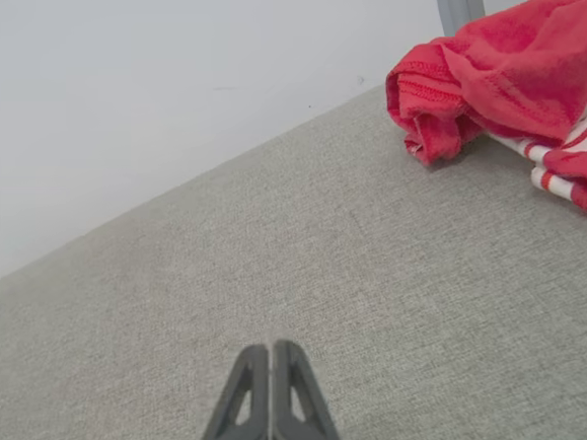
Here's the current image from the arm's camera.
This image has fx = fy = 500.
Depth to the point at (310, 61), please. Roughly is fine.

58 cm

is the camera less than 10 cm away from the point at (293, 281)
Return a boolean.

False

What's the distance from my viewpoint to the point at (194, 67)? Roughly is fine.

56 cm

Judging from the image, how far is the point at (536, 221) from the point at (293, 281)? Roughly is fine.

11 cm

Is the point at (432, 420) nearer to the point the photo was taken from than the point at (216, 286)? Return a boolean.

True

